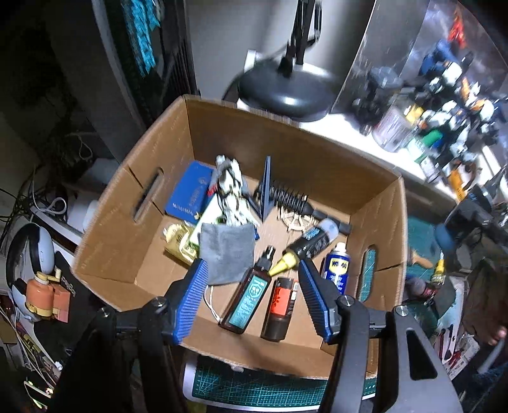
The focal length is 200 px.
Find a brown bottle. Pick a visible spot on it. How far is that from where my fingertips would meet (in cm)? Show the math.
Where the fingertips would meet: pixel (253, 264), depth ≈ 13.1 cm
Brown bottle: pixel (249, 297), depth ≈ 25.0 cm
Ahead = object depth - fingertip depth = 25.0 - 13.1 = 11.9 cm
Right of the fingertips ≈ -0.5 cm
Down from the fingertips ≈ 8.0 cm
Total distance = √(ahead² + right² + down²) = √(11.9² + (-0.5)² + 8.0²) = 14.3 cm
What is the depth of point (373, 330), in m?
0.059
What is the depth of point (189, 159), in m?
0.337
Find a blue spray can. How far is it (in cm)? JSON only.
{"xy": [337, 270], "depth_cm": 27.7}
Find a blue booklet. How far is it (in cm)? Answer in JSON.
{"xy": [190, 197], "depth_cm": 32.8}
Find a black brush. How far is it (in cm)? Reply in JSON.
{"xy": [290, 199], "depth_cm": 33.5}
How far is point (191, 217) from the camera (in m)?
0.314
